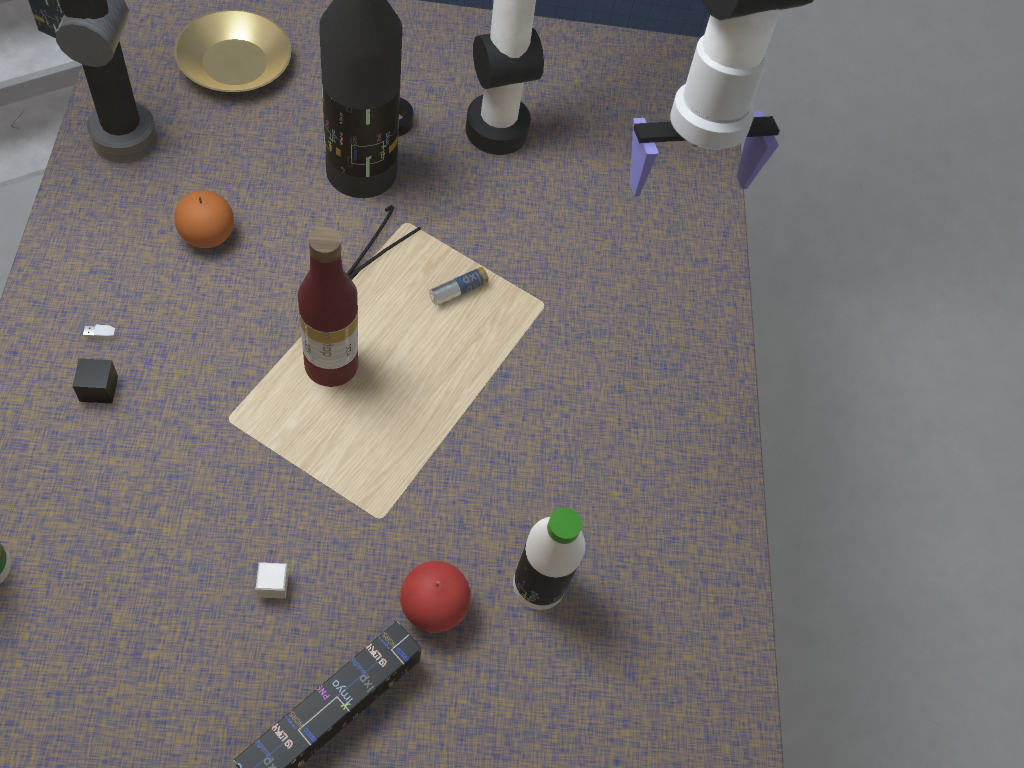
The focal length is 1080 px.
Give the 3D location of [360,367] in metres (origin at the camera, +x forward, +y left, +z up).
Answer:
(1.212, 0.170, 0.019)

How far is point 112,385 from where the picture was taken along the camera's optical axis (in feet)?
3.776

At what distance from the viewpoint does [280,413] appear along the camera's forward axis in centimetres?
117.2

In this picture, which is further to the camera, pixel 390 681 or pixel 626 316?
pixel 626 316

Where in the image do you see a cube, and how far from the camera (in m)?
[272, 580], 1.053 m

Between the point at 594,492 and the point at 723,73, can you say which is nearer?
the point at 723,73

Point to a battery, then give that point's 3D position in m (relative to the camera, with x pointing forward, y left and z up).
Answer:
[458,286], at (1.257, 0.062, 0.114)

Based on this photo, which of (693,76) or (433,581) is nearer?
(693,76)

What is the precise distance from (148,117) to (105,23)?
171mm

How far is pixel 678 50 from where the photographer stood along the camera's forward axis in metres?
1.523

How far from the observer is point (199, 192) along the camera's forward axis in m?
1.234

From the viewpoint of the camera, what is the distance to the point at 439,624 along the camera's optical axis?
3.393 ft

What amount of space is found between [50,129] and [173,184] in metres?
1.195

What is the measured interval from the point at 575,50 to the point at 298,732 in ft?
3.221

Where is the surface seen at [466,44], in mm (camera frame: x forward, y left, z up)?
(1479, 62, 466)

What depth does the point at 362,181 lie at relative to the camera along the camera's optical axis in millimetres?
1302

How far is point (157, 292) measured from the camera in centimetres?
122.9

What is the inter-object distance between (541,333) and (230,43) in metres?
0.586

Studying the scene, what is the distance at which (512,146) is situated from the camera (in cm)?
137.7
